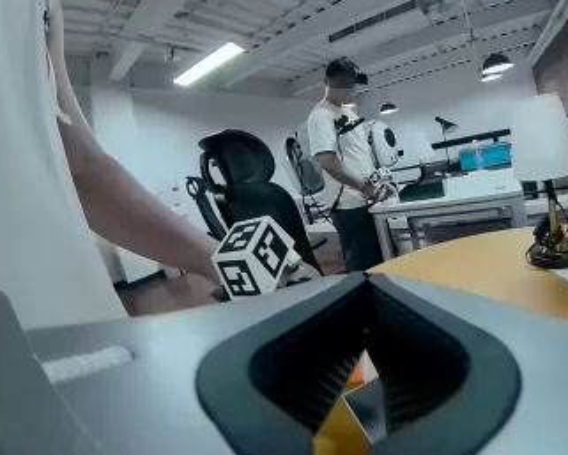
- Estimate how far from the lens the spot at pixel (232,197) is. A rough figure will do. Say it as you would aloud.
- one hundred nine centimetres
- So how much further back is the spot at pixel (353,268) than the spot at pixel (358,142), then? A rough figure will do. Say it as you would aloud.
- twenty-three centimetres
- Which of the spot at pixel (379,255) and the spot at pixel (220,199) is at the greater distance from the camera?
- the spot at pixel (379,255)
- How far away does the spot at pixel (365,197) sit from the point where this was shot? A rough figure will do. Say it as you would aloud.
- one hundred forty-two centimetres
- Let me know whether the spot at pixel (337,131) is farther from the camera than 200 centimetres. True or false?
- false
